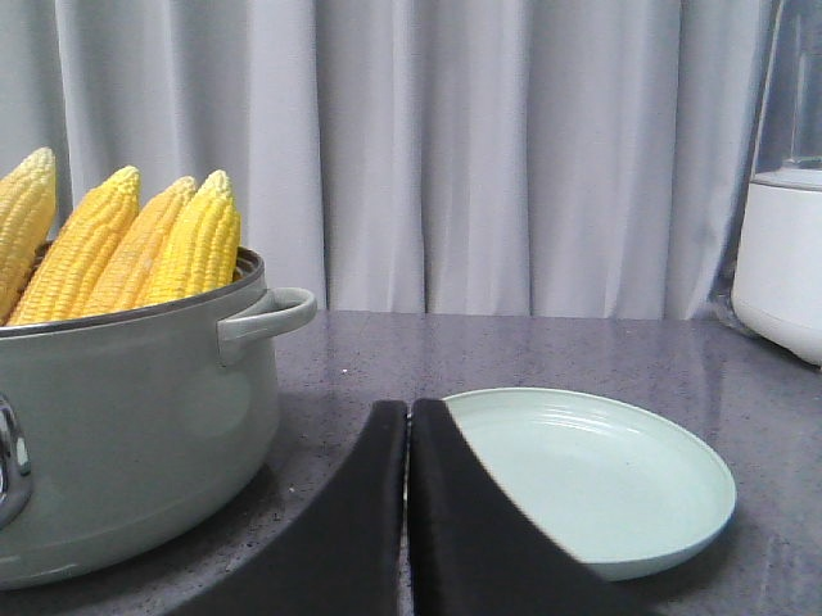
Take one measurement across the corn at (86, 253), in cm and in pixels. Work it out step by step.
Real size ≈ 3.7 cm
Edges: (57, 237), (104, 264)
Size in the image = √((104 − 57)² + (264 − 237)²) = 54 px
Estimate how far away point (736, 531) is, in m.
0.350
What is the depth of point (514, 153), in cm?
71.6
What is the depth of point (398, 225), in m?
0.751
